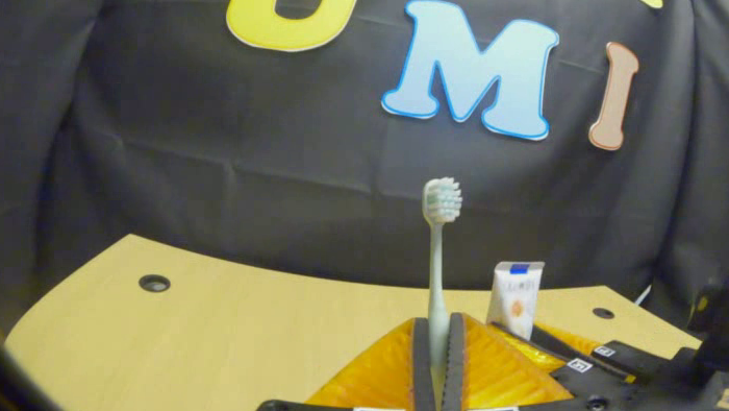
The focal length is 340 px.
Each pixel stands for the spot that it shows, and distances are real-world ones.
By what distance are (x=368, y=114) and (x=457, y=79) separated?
0.735 feet

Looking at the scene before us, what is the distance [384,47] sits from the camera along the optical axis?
66.7cm

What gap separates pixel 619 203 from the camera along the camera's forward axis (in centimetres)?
74.2

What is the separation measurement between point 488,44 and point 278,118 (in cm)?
52.9

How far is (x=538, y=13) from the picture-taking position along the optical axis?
0.645 m

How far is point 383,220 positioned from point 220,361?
0.484 metres

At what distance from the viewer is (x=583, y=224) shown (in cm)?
75.1

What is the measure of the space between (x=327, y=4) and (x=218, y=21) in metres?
0.270

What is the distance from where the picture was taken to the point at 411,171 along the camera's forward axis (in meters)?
0.721

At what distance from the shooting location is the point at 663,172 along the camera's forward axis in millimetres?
714

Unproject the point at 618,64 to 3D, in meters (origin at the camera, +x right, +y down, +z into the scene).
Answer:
(0.677, -0.430, 0.635)

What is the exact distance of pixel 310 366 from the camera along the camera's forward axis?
0.415 m

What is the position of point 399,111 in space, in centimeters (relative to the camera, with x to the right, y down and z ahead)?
(7.2, -23.3, 69.8)

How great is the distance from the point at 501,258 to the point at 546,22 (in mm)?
716

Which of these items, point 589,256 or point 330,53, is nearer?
point 330,53

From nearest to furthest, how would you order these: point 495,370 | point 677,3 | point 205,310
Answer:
point 495,370
point 205,310
point 677,3

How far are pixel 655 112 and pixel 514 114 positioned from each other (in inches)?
20.68

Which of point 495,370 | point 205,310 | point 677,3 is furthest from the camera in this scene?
point 677,3

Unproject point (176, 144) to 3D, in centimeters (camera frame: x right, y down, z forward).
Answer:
(-45.1, -14.0, 68.8)

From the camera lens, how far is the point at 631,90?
675mm

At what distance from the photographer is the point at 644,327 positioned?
20.55 inches

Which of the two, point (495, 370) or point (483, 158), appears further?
point (483, 158)

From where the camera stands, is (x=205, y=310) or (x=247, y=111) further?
(x=247, y=111)
